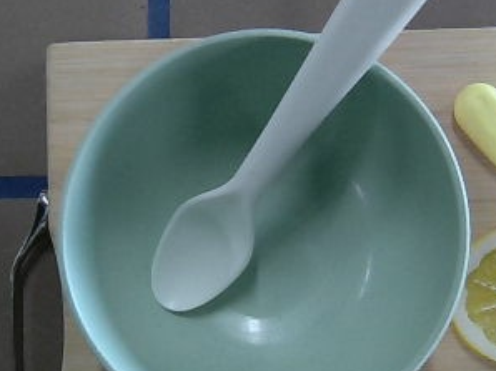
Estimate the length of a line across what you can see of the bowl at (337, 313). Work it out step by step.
Actual size ≈ 13.4 cm
Edge pixels: (77, 155), (449, 318)
Apparent size = √((449 - 77)² + (318 - 155)²) = 406 px
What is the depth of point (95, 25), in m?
0.343
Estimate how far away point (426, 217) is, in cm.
26.4
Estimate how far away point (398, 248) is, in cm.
27.6
